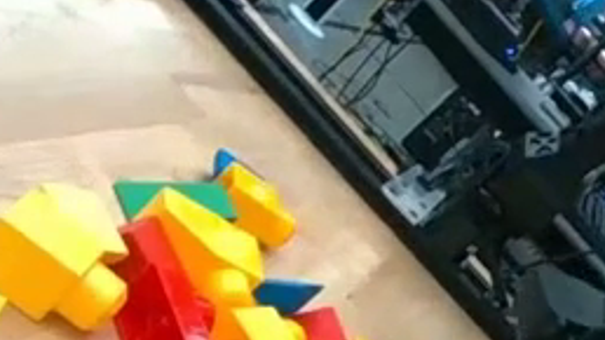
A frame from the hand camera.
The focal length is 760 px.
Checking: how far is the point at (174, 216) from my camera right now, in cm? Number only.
42.7
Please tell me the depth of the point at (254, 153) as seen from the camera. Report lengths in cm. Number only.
66.6
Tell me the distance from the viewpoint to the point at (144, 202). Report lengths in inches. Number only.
18.6
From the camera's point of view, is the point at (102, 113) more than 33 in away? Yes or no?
No
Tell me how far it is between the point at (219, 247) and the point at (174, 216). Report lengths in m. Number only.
0.028
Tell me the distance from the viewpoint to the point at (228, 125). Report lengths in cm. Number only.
66.6
